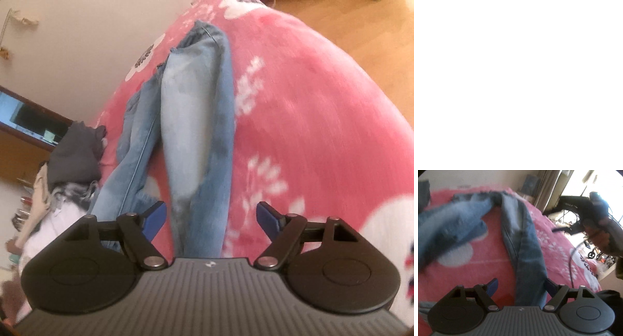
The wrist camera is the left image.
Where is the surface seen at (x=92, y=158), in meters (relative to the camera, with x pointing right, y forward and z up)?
(-0.371, 0.525, 0.020)

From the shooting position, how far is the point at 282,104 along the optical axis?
0.699 feet

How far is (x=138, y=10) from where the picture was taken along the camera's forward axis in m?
0.983

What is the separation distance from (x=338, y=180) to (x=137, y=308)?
0.602 feet

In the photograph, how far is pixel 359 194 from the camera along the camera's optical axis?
0.138 metres

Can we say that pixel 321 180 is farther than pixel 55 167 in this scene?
No

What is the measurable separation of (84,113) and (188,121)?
190.1 cm

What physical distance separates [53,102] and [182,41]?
5.886 ft

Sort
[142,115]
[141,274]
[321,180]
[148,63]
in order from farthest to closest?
1. [148,63]
2. [142,115]
3. [321,180]
4. [141,274]

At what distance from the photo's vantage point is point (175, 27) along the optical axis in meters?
0.553

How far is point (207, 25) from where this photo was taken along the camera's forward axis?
36.8 centimetres

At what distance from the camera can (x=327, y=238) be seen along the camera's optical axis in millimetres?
66

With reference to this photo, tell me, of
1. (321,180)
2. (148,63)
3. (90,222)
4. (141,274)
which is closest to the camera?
(141,274)

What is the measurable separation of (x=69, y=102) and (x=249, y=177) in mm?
1978

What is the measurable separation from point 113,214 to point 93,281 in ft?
0.947

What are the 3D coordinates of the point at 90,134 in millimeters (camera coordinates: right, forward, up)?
(-414, 569, 104)

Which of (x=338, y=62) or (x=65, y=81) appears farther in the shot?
(x=65, y=81)

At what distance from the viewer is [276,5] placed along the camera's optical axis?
101.6cm

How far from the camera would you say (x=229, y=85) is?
264 millimetres

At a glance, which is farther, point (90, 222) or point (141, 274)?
point (90, 222)

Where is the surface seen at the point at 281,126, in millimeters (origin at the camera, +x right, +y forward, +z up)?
(80, 207, 44)

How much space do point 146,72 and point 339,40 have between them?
3.067ft

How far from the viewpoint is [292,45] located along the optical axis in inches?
8.92
